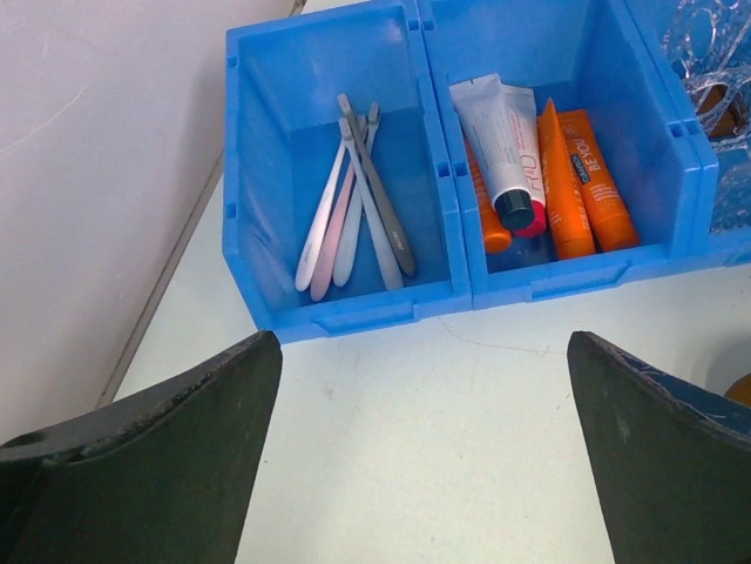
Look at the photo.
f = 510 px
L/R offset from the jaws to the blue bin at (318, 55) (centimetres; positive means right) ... -9.1
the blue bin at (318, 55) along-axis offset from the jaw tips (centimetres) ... 34.4
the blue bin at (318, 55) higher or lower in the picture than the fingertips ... higher
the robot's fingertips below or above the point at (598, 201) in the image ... below
